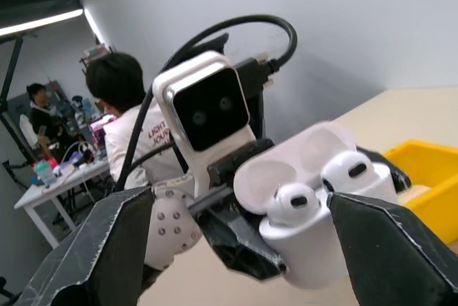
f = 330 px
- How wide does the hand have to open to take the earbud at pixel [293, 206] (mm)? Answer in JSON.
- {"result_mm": 18}
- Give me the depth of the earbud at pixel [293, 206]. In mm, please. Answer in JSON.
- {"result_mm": 113}
